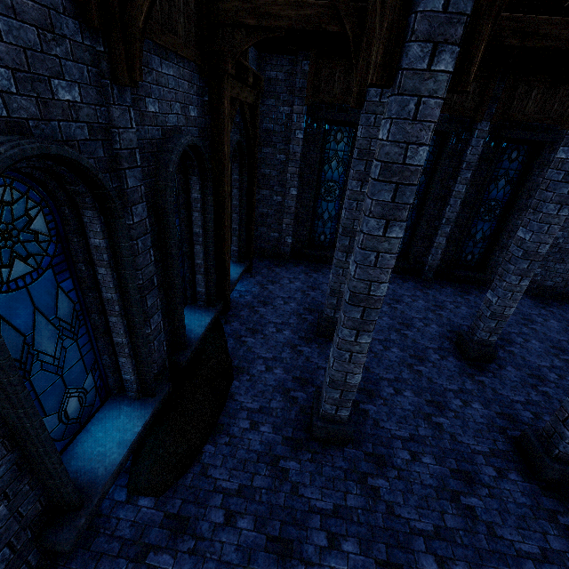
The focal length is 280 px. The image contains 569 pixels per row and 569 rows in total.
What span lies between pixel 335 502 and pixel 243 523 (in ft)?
4.70

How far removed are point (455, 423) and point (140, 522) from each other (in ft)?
19.4

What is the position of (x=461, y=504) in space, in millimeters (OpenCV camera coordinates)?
(2852, 3538, 4574)

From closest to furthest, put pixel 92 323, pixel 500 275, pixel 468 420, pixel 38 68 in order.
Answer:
1. pixel 38 68
2. pixel 92 323
3. pixel 468 420
4. pixel 500 275

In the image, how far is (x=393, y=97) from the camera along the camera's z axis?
2.85m

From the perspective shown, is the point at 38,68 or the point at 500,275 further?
the point at 500,275

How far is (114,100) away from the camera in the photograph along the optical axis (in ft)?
11.1

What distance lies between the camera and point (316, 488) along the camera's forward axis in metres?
4.58

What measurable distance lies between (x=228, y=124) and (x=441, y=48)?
15.6 feet

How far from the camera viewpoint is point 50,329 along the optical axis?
3.52 m

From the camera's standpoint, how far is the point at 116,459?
4117 millimetres

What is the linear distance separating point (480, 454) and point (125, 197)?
7.45 m

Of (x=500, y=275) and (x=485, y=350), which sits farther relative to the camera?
(x=485, y=350)

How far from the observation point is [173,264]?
517 cm

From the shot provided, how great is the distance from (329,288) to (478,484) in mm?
4663

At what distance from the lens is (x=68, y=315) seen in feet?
12.3

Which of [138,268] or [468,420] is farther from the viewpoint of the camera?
[468,420]

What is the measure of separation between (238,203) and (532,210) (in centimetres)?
758

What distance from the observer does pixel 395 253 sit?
139 inches

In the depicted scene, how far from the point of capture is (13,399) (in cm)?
255

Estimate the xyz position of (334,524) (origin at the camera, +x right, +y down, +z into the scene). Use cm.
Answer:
(74, 353, 418)

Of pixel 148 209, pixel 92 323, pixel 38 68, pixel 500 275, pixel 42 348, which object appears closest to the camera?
pixel 38 68

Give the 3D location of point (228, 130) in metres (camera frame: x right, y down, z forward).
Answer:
(-1.23, -3.43, 6.32)
